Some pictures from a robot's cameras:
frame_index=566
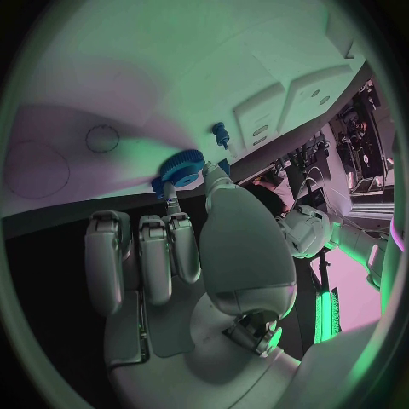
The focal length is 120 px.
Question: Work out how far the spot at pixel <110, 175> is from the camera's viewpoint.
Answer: about 91 millimetres

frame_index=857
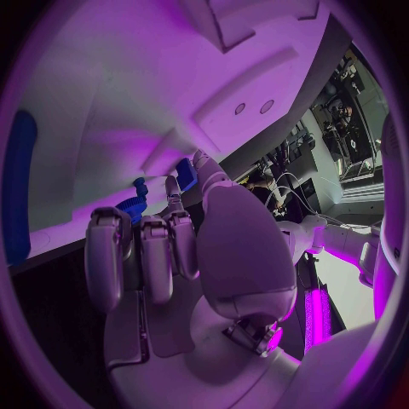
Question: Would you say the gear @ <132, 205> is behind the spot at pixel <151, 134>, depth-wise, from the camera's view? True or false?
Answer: true

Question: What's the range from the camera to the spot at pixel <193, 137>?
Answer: about 108 millimetres

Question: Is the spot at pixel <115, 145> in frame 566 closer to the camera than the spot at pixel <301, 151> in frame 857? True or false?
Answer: true

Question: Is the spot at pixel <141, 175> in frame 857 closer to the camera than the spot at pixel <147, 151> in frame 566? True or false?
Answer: false

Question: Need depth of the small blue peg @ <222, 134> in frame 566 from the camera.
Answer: about 103 millimetres

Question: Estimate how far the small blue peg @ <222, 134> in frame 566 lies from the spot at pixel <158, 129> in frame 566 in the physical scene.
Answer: about 59 millimetres

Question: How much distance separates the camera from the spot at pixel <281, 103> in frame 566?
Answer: about 88 millimetres

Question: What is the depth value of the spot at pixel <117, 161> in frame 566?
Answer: about 81 millimetres

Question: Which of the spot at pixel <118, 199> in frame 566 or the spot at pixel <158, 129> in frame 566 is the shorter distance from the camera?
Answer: the spot at pixel <158, 129> in frame 566

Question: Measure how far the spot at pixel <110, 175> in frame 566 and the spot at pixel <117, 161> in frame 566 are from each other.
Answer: about 21 millimetres

